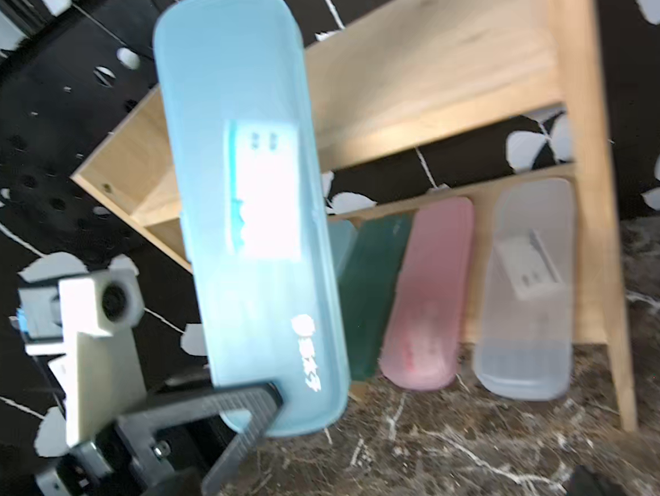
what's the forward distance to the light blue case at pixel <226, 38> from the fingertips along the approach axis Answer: 149 mm
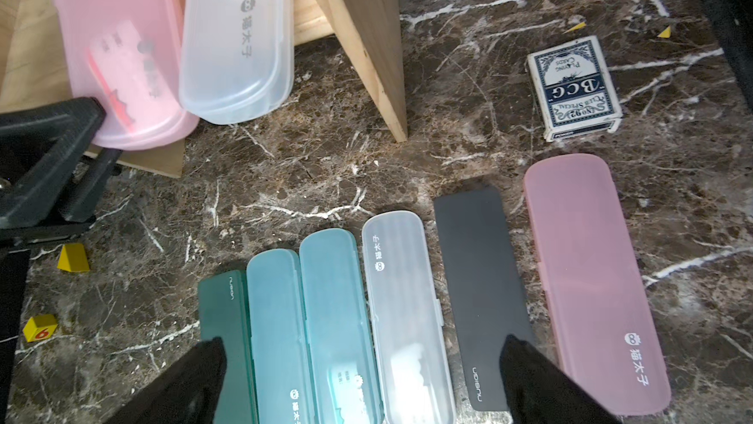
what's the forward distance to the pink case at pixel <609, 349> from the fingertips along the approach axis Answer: 110 mm
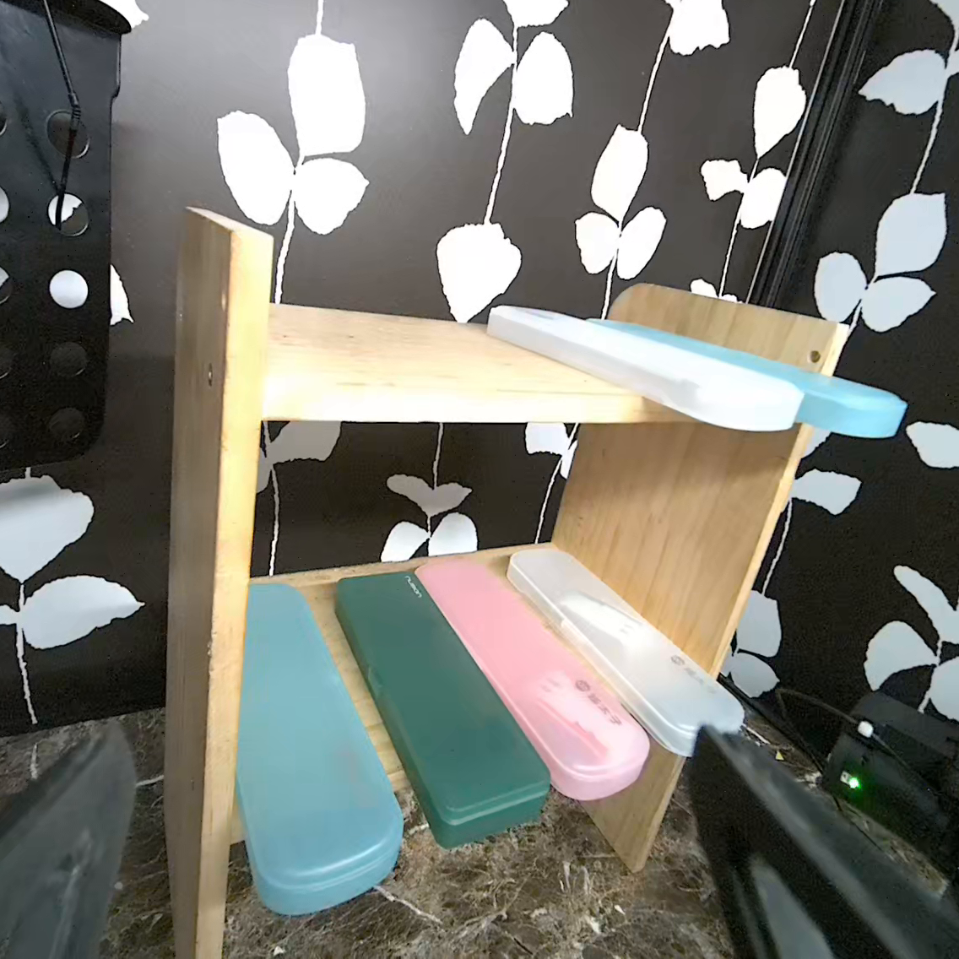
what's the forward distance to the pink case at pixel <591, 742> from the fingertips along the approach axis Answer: 169 mm
